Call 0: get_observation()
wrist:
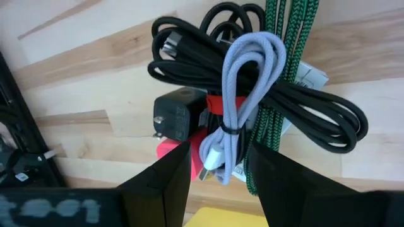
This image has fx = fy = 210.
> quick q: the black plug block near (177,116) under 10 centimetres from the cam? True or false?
false
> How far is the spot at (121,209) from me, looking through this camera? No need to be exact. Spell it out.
four centimetres
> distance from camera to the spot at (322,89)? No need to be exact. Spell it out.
seventeen centimetres
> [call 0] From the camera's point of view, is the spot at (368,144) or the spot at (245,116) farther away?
the spot at (368,144)
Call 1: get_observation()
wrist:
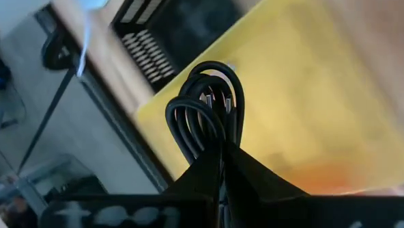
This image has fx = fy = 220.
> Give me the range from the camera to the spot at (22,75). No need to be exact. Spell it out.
two hundred thirty-nine centimetres
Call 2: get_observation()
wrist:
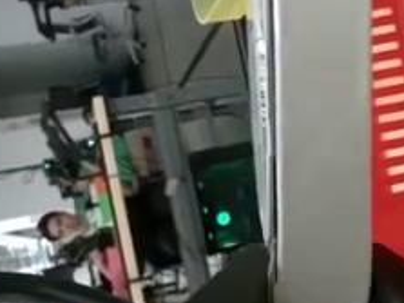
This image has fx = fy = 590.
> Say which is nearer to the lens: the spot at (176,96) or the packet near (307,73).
the packet near (307,73)
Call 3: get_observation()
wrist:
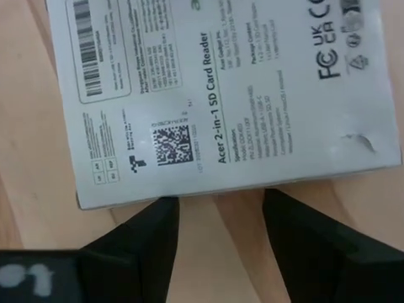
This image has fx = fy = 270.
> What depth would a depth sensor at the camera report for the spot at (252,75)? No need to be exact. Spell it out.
nine centimetres
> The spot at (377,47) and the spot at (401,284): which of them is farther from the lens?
the spot at (377,47)
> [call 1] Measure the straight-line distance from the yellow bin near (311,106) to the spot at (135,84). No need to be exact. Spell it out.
twenty-seven centimetres
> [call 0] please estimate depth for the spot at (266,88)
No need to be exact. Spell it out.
eleven centimetres
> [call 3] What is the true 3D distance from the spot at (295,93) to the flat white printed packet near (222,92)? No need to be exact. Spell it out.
two centimetres
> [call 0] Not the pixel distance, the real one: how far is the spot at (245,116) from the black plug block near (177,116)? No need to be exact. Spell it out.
five centimetres
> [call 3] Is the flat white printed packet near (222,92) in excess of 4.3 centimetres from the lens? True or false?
true
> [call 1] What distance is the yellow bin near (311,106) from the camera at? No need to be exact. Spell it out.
twenty-five centimetres
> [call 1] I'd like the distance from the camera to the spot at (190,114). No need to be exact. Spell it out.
eleven centimetres
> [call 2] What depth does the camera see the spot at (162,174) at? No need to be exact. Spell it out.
two hundred seventy-five centimetres
